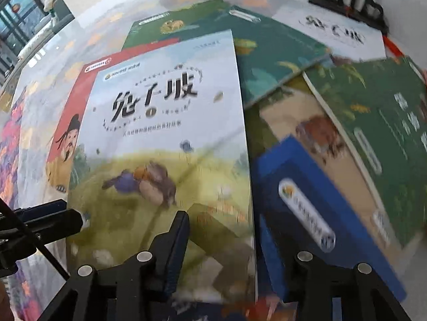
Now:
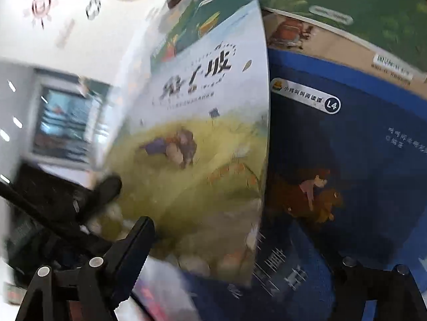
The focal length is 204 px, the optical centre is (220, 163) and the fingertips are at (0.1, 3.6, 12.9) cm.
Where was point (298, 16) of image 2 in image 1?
[339, 126]
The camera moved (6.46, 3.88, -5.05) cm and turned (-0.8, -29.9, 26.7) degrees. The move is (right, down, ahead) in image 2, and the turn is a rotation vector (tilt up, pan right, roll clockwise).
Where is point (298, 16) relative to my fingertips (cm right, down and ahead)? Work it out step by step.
In image 1: (339, 126)
Lens distortion: large, but it mostly cancels out here
Without the rotation = (339, 126) rotated by (0.8, 29.9, -26.7) degrees = (504, -19)
Parallax in x = 504 - 298 = 206 px
Pixels from centre = 504 - 220 = 284 px
Depth = (focal length · move right - pixels from centre · move ahead) / parallax = (204 · 6.46 - 284 · (-5.05)) / 206 = (1317.84 - (-1434.2)) / 206 = 2752.04 / 206 = 13.4 cm
Right of the camera ≈ 6.9 cm
Down from the camera ≈ -12.8 cm
Offset = (right, down, depth) - fingertips = (6.9, -12.8, 13.4) - (0.1, 3.6, 12.9) = (6.8, -16.4, 0.5) cm
Between the fingers? no
